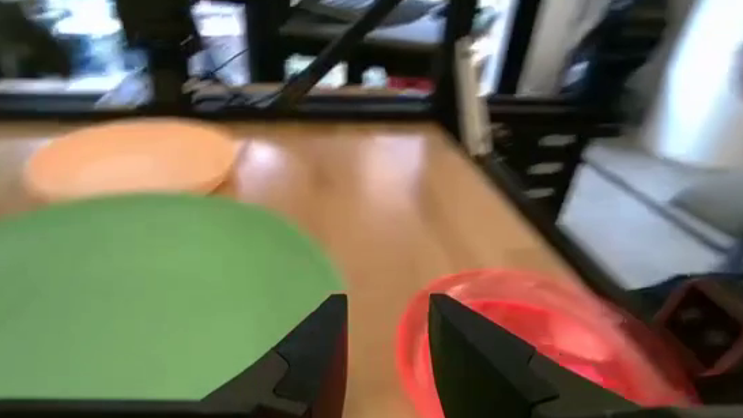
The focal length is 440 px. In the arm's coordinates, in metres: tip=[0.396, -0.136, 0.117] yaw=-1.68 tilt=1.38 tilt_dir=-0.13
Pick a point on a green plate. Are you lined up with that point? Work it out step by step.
Green plate: pixel (121, 297)
Where the gripper would land, going straight down: below the image
Gap right in the image ≈ -0.135 m
Gap up in the image ≈ 0.120 m
Image right, in the arm's axes = (cos(yaw), sin(yaw)) = (cos(-1.68), sin(-1.68)) = (-0.109, -0.994)
Image up, in the arm's axes = (-sin(yaw), cos(yaw)) = (0.994, -0.109)
Move = gap right × image right + gap up × image up = -0.135 × (-0.109, -0.994) + 0.120 × (0.994, -0.109) = (0.134, 0.121) m
New position = tip + move = (0.396, -0.136) + (0.134, 0.121) = (0.530, -0.015) m
Length of the move = √(0.134² + 0.121²) = 0.181 m
Lined up (within 0.02 m)? 0.181 ≥ 0.02, so no
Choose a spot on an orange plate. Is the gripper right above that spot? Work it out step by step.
Orange plate: pixel (138, 155)
Where the gripper would land, going straight down: below the image
Gap right in the image ≈ -0.219 m
Gap up in the image ≈ 0.352 m
Image right, in the arm's axes = (cos(yaw), sin(yaw)) = (cos(-1.68), sin(-1.68)) = (-0.109, -0.994)
Image up, in the arm's axes = (-sin(yaw), cos(yaw)) = (0.994, -0.109)
Move = gap right × image right + gap up × image up = -0.219 × (-0.109, -0.994) + 0.352 × (0.994, -0.109) = (0.374, 0.179) m
New position = tip + move = (0.396, -0.136) + (0.374, 0.179) = (0.770, 0.043) m
Length of the move = √(0.374² + 0.179²) = 0.415 m
Lined up (within 0.02 m)? 0.415 ≥ 0.02, so no
